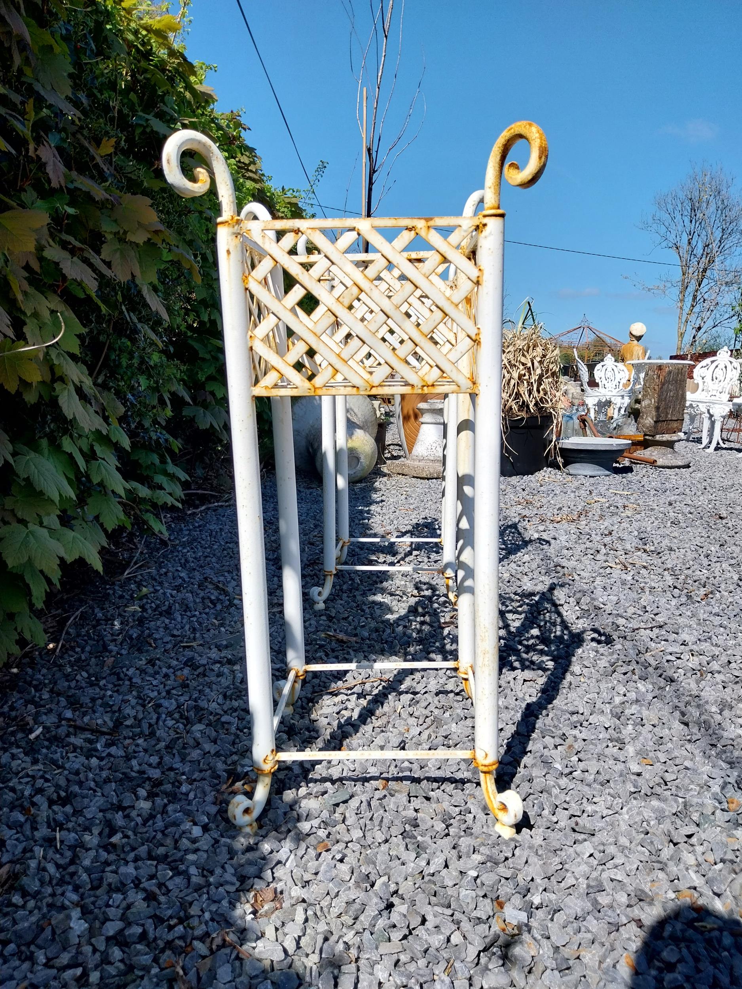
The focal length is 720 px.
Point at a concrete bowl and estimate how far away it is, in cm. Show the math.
Pixel: (592, 454)
Endpoints: (562, 458), (627, 449)
Apparent span = √((627 − 562)² + (458 − 449)²) = 66 px
Real span ≈ 45.9 cm
Distance = focal length × real span / apparent span = 720 × 45.9 / 66 = 500.7 cm
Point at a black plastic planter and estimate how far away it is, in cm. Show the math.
Pixel: (525, 445)
Endpoints: (509, 477), (540, 415)
Apparent span = √((540 − 509)² + (477 − 415)²) = 69 px
Real span ≈ 47.1 cm
Distance = focal length × real span / apparent span = 720 × 47.1 / 69 = 491.5 cm
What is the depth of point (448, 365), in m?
1.547
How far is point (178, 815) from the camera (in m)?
1.707
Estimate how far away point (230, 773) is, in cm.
184.4
